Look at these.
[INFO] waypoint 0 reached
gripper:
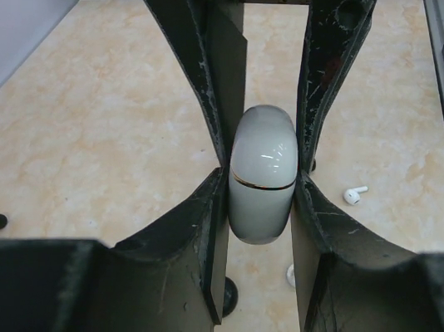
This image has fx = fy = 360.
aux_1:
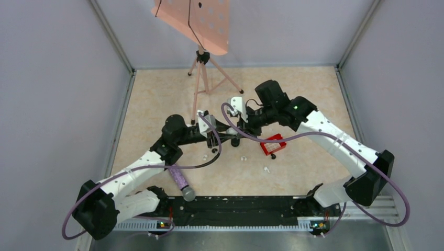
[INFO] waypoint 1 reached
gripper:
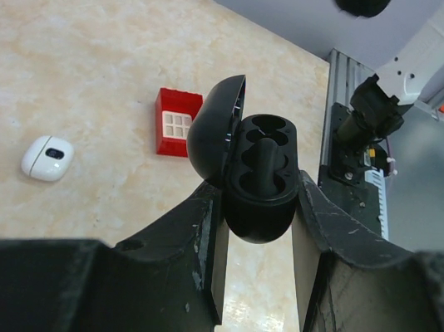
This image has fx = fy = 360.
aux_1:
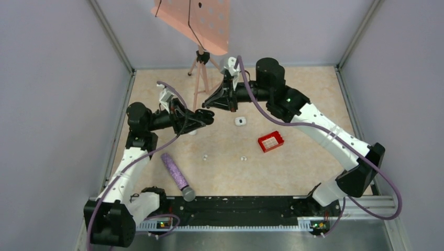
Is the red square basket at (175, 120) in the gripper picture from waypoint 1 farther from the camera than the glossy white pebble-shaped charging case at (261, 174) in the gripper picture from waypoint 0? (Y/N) Y
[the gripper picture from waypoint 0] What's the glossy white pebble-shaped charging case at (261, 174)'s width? ~0.8 inches
